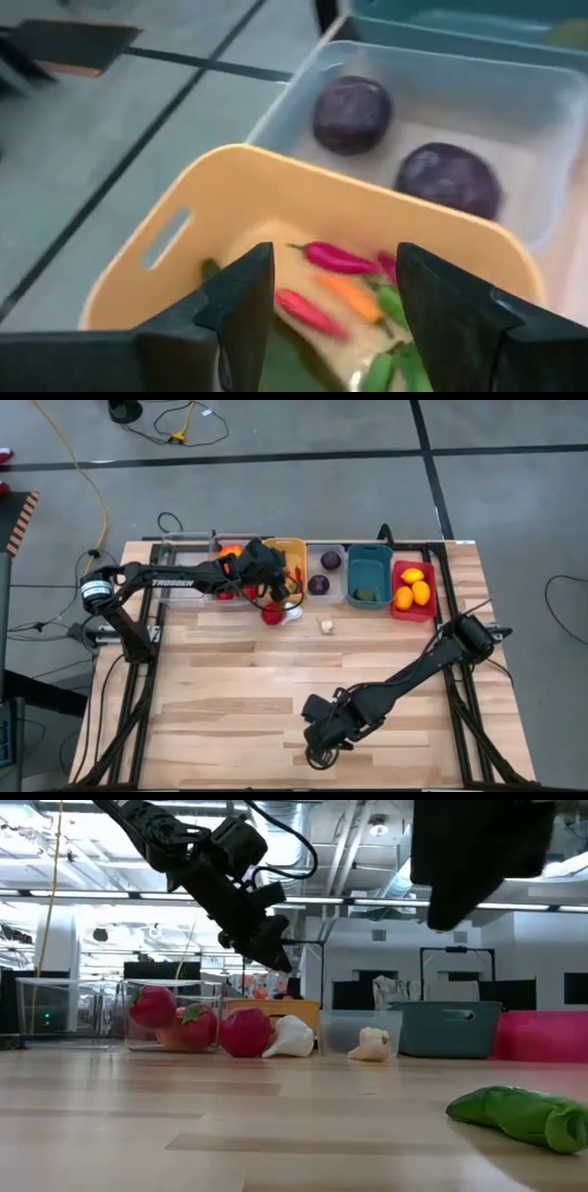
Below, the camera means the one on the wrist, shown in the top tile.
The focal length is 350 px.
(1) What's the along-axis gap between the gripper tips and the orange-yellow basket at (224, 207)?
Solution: 5.5 in.
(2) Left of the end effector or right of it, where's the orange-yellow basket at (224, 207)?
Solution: Left.
